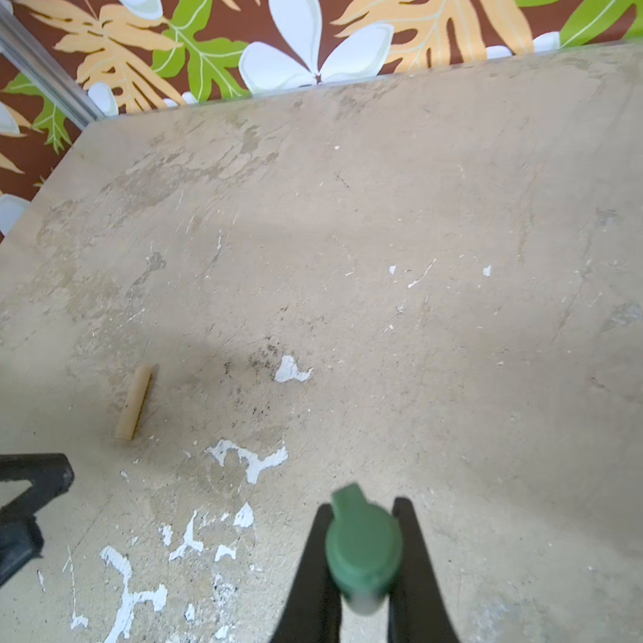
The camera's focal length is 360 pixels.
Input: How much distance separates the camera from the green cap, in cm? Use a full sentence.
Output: Relative to the camera, the green cap sits at a depth of 6cm.
